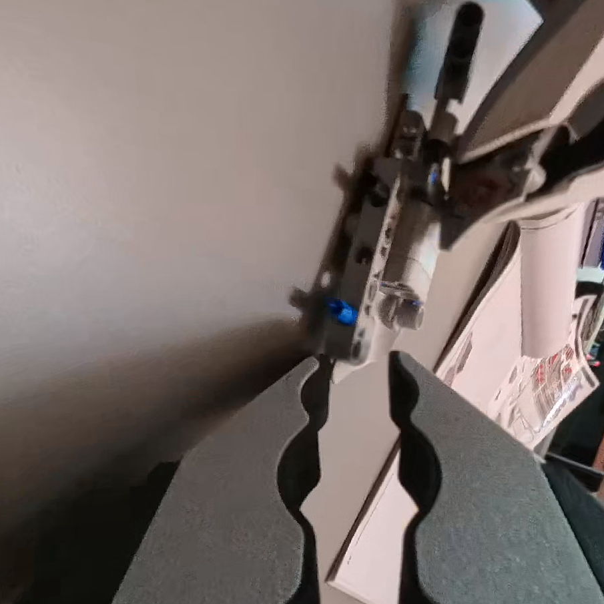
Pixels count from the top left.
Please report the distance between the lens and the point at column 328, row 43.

About 13 centimetres.

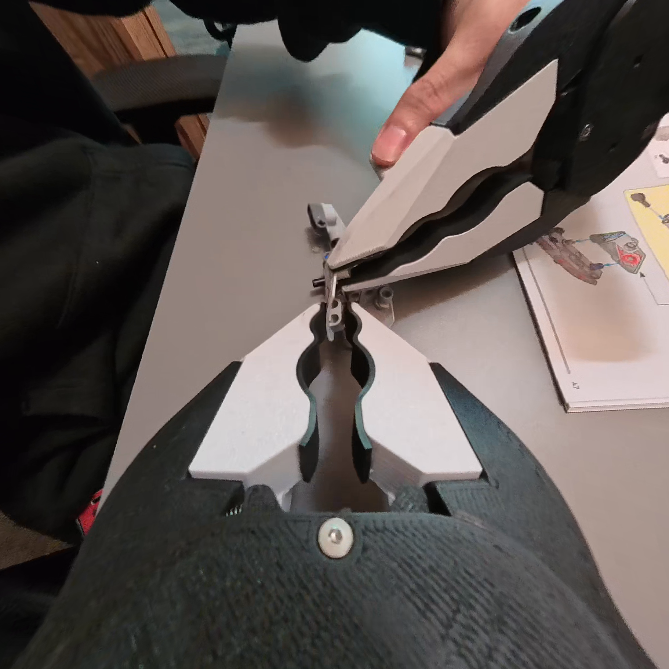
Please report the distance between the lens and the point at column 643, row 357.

About 15 centimetres.

